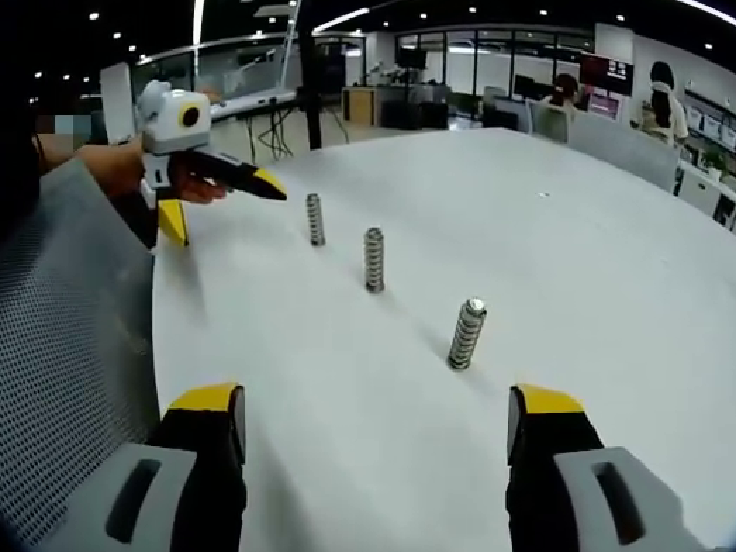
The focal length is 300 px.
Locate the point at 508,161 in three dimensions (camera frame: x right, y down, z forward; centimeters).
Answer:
(33.7, -27.0, 61.9)

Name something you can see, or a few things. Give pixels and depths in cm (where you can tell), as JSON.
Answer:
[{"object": "leaning pin", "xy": [467, 334], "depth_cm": 17.4}, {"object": "mesh chair seat", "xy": [33, 366]}]

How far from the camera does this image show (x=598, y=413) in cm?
14.6

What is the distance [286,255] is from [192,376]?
0.169m

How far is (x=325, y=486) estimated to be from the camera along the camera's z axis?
0.133m

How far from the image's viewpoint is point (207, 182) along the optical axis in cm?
31.5

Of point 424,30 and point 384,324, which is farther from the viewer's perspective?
point 424,30

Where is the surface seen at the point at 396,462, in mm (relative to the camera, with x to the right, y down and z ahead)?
(16, 106, 145)

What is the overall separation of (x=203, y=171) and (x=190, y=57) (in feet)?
19.888

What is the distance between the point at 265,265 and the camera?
0.305 m

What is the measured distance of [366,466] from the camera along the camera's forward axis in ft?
0.471

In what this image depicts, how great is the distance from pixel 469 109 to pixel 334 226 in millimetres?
5898

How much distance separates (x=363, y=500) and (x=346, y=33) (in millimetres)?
7016

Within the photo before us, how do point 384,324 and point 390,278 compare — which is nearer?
point 384,324

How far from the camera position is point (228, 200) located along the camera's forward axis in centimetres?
46.8

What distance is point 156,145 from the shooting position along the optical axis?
0.234m

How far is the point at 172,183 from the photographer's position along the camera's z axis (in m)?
0.261

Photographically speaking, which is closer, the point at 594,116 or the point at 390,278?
the point at 390,278
